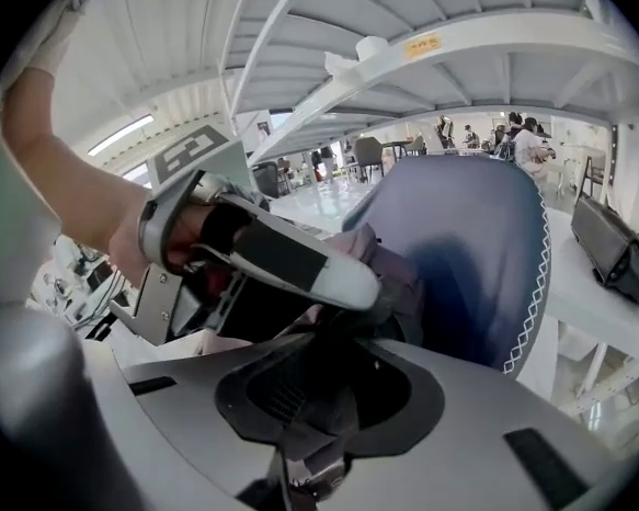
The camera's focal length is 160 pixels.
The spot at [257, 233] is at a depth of 3.1 inches.
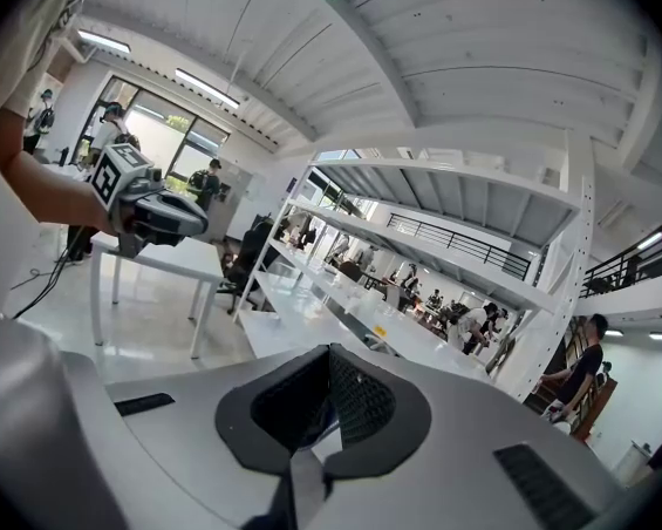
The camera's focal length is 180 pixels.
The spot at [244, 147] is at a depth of 142.8 inches.
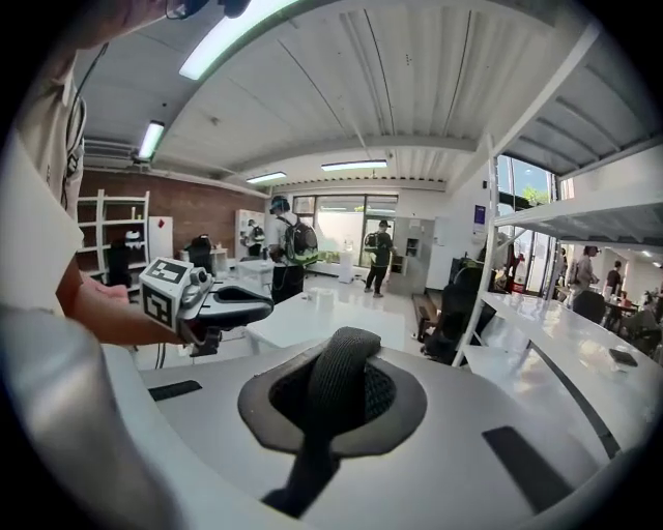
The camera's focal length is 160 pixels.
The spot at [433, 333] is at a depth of 44.7 inches.
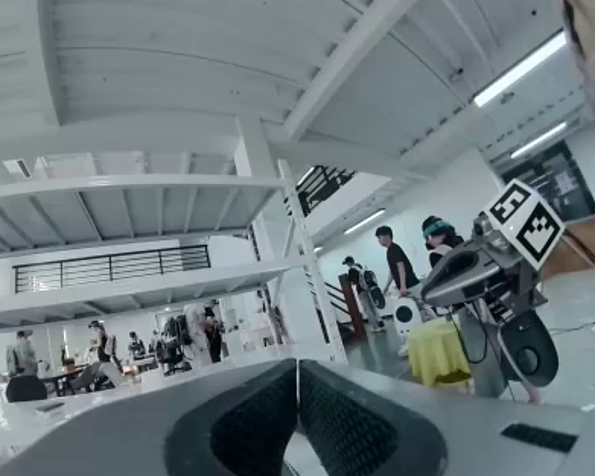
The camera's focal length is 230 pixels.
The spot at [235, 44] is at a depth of 50.3 inches.
